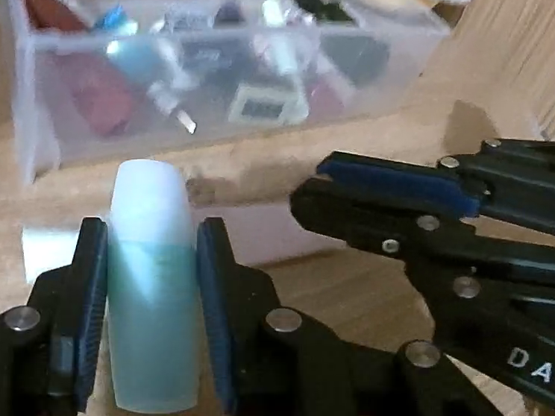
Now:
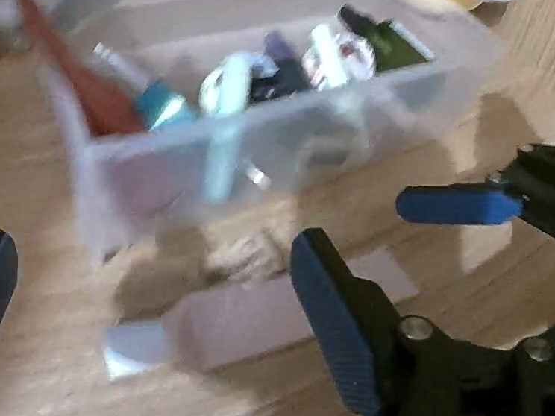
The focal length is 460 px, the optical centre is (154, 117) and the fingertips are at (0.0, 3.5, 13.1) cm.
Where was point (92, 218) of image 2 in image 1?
[27, 131]
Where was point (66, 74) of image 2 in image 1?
out of view
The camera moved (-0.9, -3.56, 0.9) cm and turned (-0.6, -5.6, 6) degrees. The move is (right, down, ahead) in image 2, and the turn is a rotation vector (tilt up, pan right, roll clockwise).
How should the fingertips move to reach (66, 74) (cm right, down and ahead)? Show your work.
Same point in image 1: out of view, so can't triangulate
Depth ~ 16.4 cm
Right of the camera = (x - centre x) * depth / focal length = (66 - 154) * 16.4 / 460 = -3.1 cm
Down from the camera = (y - centre y) * depth / focal length = (74 - 117) * 16.4 / 460 = -1.5 cm
From the fingertips = (right, down, depth) - fingertips = (-3.1, -1.5, 16.4) - (0.0, 3.5, 13.1) = (-3.1, -5.0, 3.3) cm
If I closed now, would that point be between the fingertips? no
